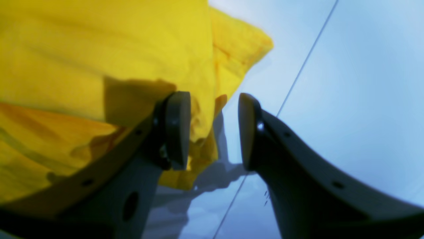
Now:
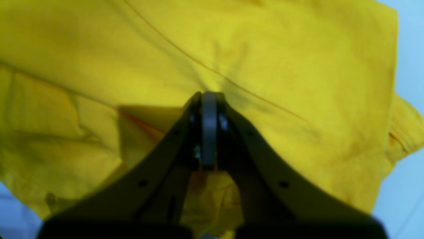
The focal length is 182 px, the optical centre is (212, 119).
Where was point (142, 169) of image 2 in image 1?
on the gripper
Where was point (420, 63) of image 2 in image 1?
out of view
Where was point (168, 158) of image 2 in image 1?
on the gripper
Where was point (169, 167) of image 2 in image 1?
on the gripper
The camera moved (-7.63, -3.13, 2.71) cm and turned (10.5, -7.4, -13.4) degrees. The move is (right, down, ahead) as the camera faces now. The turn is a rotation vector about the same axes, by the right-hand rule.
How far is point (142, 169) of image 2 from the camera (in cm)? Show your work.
Match in image 1: it moves with the camera, so can't triangulate
Depth ~ 6.3 cm
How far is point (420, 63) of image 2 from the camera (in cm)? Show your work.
Match in image 1: out of view, so can't triangulate
Depth ~ 12.5 cm
